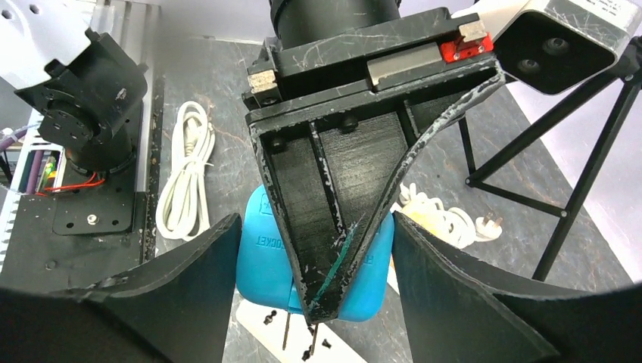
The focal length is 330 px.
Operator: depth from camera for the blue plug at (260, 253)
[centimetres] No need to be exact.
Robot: Somewhere near 13 centimetres.
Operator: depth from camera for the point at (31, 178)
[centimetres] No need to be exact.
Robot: Somewhere near 35 centimetres.
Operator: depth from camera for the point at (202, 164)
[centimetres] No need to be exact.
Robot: Somewhere near 39 centimetres.
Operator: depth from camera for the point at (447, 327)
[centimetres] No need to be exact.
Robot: Somewhere near 9 centimetres.
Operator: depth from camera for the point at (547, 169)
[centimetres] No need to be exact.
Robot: Somewhere near 62 centimetres.
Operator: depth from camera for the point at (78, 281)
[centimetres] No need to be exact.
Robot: Somewhere near 31 centimetres.
